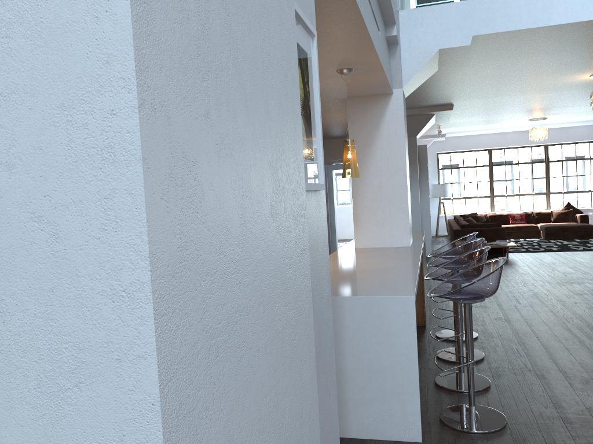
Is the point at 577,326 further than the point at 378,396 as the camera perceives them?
Yes

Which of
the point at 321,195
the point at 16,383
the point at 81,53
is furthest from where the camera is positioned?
the point at 321,195

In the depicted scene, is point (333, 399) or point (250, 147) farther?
point (333, 399)

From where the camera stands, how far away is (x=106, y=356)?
0.47 metres

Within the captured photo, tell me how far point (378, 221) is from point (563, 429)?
2903 mm

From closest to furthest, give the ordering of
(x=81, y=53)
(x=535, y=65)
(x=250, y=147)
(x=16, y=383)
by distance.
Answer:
(x=81, y=53) → (x=16, y=383) → (x=250, y=147) → (x=535, y=65)

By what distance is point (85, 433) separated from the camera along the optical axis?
1.59 ft

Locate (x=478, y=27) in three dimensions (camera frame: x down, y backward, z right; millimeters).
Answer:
(-1971, -5193, 1842)

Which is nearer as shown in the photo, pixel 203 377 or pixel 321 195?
pixel 203 377

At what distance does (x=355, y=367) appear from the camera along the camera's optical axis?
305 centimetres

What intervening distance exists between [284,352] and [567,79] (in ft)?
27.6

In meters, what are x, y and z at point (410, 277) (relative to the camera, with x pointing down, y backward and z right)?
(0.38, -3.57, 0.79)

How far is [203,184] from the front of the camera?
570mm

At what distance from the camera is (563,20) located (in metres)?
4.99

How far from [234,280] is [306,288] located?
0.37 meters

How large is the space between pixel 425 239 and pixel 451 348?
6.71m

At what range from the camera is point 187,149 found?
536mm

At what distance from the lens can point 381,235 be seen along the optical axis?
18.3 feet

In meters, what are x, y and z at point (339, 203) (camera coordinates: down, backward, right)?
(-1.20, -32.74, 2.71)

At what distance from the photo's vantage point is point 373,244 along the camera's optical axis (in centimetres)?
560

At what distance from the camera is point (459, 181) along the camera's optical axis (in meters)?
15.8

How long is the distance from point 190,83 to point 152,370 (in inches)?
11.7

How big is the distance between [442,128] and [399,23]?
836 centimetres
